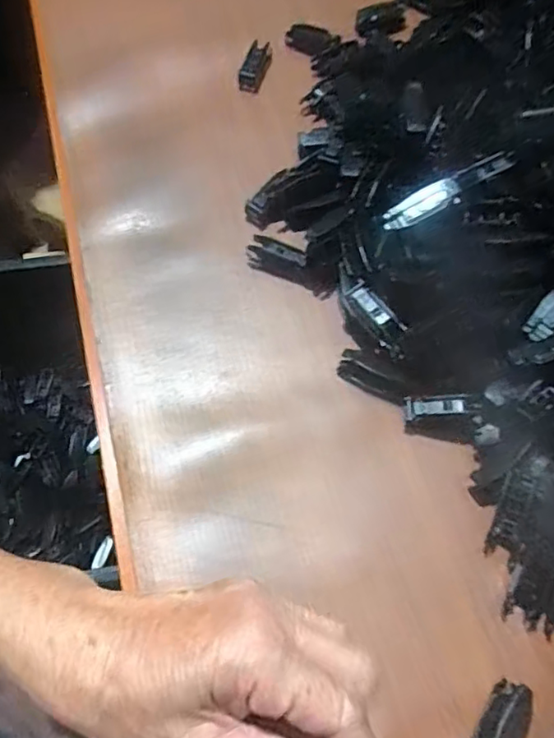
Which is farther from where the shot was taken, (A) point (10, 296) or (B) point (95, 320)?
(A) point (10, 296)

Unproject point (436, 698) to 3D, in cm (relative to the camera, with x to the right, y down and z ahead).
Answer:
(8.2, 16.9, 30.4)

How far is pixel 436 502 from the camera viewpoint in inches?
14.03

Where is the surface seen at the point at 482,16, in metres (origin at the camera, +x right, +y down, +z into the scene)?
(0.155, -0.266, 0.446)

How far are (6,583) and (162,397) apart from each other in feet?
0.528

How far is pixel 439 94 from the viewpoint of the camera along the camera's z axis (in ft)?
1.442

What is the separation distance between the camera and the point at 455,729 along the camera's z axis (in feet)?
0.970

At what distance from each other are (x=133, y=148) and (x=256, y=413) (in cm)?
24.2

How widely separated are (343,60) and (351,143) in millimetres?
121

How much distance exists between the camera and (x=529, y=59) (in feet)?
1.388

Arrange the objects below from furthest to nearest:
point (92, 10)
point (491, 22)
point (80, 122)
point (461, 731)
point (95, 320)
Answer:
1. point (92, 10)
2. point (80, 122)
3. point (491, 22)
4. point (95, 320)
5. point (461, 731)

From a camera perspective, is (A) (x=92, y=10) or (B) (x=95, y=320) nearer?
(B) (x=95, y=320)

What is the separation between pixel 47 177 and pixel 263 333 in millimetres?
709

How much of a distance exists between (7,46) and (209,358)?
66.0 centimetres

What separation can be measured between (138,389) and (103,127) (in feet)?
0.772

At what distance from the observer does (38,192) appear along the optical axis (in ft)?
3.157

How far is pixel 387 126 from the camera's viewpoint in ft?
1.381

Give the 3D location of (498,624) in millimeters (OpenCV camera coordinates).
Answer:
(122, 140, 325)

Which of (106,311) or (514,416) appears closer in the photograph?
(514,416)

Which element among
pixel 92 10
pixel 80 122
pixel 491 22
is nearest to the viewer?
pixel 491 22

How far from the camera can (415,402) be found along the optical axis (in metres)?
0.363

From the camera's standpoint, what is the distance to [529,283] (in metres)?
0.347

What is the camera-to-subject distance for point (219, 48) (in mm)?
547
